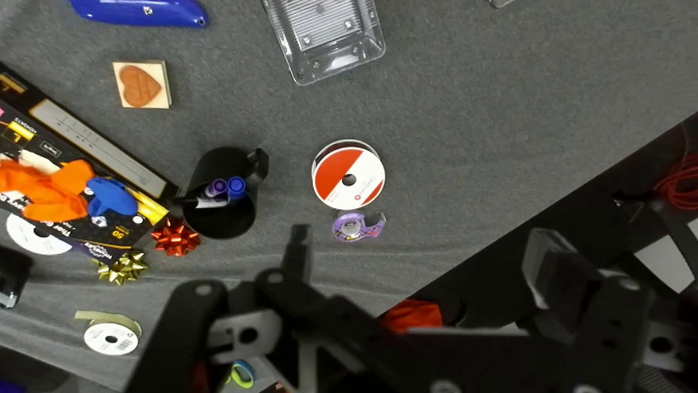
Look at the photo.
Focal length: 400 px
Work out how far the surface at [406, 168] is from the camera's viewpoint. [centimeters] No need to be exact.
58
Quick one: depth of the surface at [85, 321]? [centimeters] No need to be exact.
66
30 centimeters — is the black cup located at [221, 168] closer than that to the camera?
no
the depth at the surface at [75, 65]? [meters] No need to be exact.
0.45
